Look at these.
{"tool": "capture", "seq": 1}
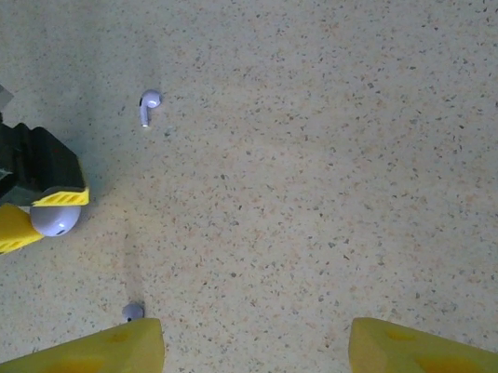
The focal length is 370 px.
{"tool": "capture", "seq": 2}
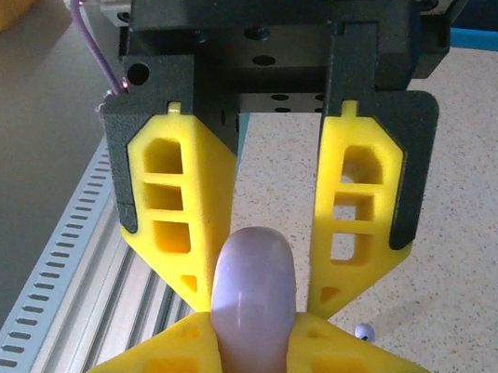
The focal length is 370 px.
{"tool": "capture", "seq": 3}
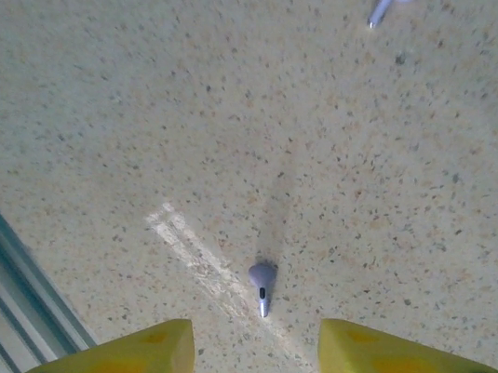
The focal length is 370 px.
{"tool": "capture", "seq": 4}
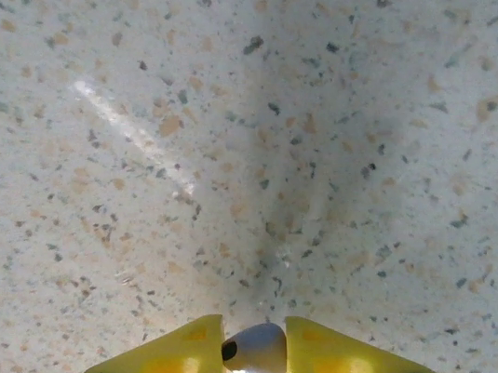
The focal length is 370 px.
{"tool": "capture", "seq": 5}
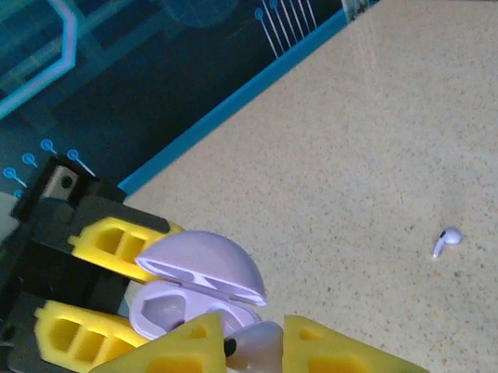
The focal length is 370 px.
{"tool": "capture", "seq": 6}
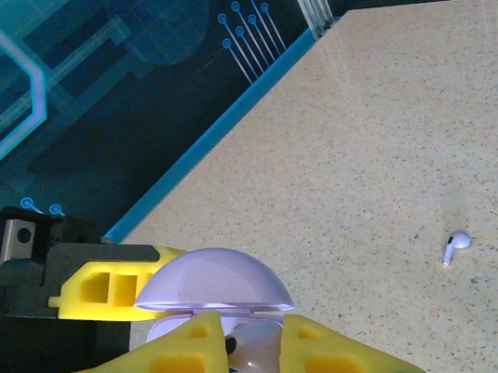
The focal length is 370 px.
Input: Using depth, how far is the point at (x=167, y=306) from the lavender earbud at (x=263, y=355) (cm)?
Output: I get 3.3 cm.
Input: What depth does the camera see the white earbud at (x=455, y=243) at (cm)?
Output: The white earbud at (x=455, y=243) sits about 31.2 cm away.
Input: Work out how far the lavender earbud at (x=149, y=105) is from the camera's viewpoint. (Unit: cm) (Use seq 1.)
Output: Around 32.5 cm.
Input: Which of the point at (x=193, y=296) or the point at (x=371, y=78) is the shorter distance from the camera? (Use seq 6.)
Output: The point at (x=193, y=296).
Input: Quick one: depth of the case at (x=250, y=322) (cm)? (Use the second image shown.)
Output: Maybe 7.7 cm.
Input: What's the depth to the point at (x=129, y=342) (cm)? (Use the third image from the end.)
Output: It's about 10.9 cm away.
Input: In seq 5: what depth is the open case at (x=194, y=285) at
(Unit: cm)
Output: Close to 12.9 cm.
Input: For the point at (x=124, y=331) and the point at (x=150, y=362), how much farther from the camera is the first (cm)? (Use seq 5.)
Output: My estimate is 6.1 cm.
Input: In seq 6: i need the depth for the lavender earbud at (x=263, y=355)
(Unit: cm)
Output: 8.4 cm or so.
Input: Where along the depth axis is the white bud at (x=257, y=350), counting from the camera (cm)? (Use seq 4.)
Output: It's roughly 7.9 cm from the lens.
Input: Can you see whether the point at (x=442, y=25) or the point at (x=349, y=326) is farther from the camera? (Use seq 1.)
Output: The point at (x=442, y=25) is further away.
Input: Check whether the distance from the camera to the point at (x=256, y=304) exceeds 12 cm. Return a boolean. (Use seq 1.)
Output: true
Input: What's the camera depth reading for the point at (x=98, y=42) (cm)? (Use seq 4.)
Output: That's 7.5 cm.
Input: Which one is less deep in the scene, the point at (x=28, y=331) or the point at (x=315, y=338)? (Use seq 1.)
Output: The point at (x=315, y=338) is nearer the lens.
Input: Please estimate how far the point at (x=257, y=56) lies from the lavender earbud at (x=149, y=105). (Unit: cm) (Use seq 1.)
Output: Straight line: 10.4 cm.
